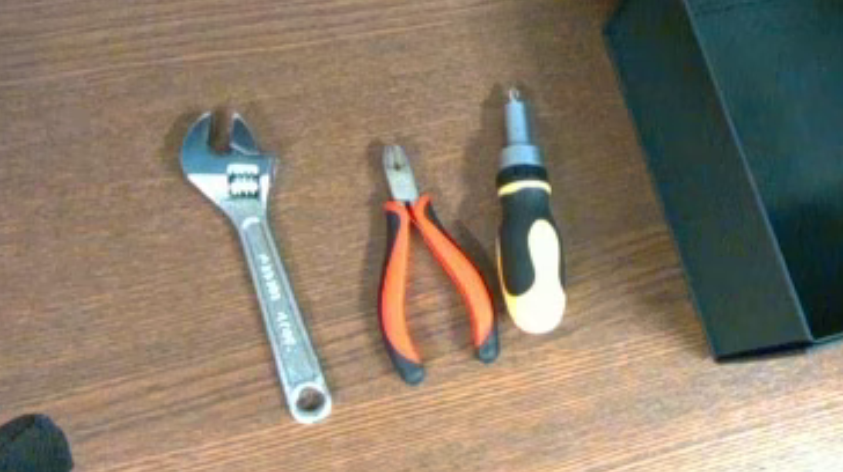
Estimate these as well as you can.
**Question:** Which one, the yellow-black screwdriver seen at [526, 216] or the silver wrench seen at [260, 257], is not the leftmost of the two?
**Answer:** the yellow-black screwdriver

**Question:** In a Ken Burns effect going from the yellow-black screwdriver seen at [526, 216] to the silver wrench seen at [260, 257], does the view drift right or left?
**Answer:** left

